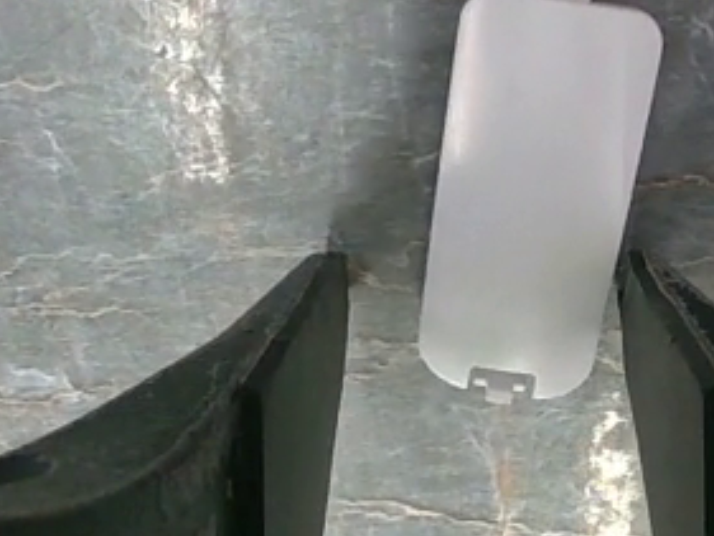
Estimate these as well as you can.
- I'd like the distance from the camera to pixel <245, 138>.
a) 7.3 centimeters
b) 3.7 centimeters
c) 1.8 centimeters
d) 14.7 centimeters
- d
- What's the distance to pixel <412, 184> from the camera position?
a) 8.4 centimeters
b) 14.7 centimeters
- b
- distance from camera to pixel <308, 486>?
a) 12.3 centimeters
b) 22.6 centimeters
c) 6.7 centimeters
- a
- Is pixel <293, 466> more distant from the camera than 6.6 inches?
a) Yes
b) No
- b
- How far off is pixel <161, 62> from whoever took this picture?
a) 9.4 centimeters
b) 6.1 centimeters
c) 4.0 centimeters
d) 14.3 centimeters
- d
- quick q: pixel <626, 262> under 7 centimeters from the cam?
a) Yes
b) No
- b
